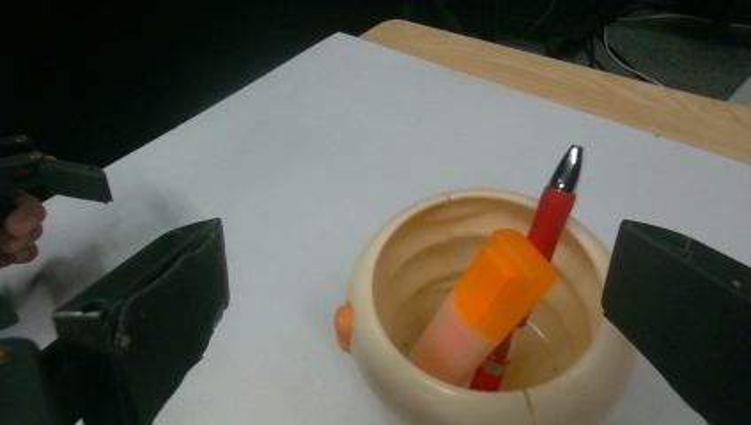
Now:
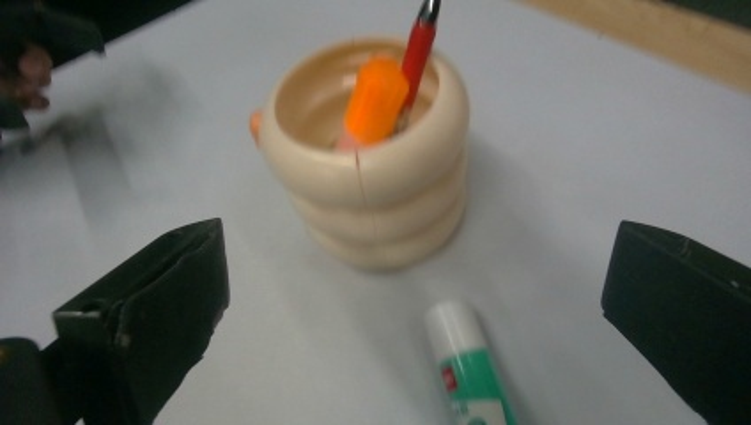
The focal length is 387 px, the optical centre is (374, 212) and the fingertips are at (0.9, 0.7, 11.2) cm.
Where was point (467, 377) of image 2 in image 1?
out of view
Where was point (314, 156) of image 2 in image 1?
[444, 389]
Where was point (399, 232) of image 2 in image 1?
out of view
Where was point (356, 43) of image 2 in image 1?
[453, 197]
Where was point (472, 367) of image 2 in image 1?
out of view
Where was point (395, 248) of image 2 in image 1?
out of view
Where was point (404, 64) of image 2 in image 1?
[533, 233]
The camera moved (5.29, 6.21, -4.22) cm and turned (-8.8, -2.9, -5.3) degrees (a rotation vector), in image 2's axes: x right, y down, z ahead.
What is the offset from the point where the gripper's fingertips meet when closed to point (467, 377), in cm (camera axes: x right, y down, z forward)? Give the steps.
Match in image 1: out of view, so can't triangulate
Depth ~ 17.1 cm
Right of the camera = (x - centre x) * depth / focal length = (467 - 374) * 17.1 / 387 = 4.1 cm
Down from the camera = (y - centre y) * depth / focal length = (377 - 212) * 17.1 / 387 = 7.3 cm
From the fingertips = (right, down, depth) - fingertips = (4.1, 7.3, 17.1) - (0.9, 0.7, 11.2) = (3.2, 6.6, 5.9) cm
Between the fingers? no
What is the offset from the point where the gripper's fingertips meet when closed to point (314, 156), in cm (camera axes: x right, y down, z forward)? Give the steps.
Match in image 1: (444, 389)
Lens distortion: small
With the camera's turn undone = (444, 389) rotated by (8.8, 2.9, 5.3) degrees = (447, 329)
Shift in y = 329 - 156 = 173 px
Pixels from centre = 329 - 212 = 117 px
Depth = (focal length * move down - pixels from centre * move ahead) / shift = (387 * 6.21 - 117 * (-4.22)) / 173 = (2403.27 - (-493.74)) / 173 = 2897.01 / 173 = 16.7 cm
Right of the camera = (x - centre x) * depth / focal length = (314 - 374) * 16.7 / 387 = -2.6 cm
Down from the camera = (y - centre y) * depth / focal length = (156 - 212) * 16.7 / 387 = -2.4 cm
From the fingertips = (right, down, depth) - fingertips = (-2.6, -2.4, 16.7) - (0.9, 0.7, 11.2) = (-3.5, -3.1, 5.5) cm
Between the fingers? no
